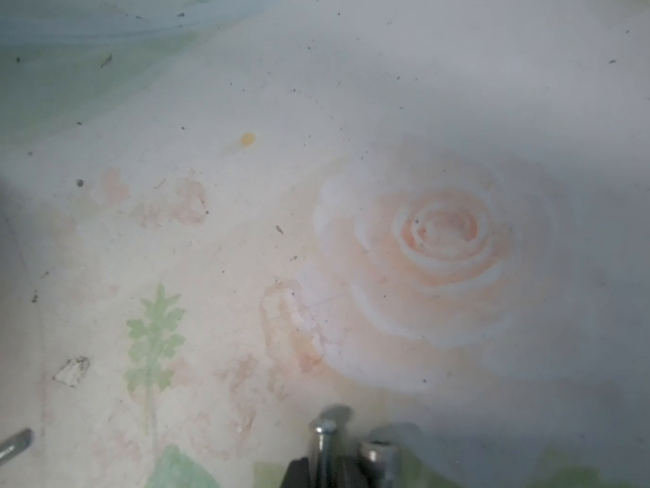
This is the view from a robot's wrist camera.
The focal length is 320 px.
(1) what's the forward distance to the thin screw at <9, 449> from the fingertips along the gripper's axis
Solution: Approximately 0.011 m
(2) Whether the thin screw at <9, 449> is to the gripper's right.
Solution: No
